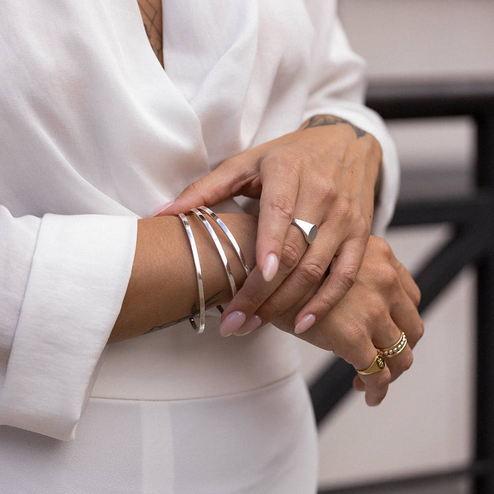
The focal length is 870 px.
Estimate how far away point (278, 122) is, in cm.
51.0
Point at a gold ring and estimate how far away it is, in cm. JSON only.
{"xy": [374, 366], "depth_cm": 47.3}
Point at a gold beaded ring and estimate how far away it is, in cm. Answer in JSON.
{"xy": [394, 348], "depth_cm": 48.1}
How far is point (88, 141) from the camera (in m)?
0.434
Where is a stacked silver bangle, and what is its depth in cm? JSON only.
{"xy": [220, 252], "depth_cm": 42.1}
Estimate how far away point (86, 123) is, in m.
0.432
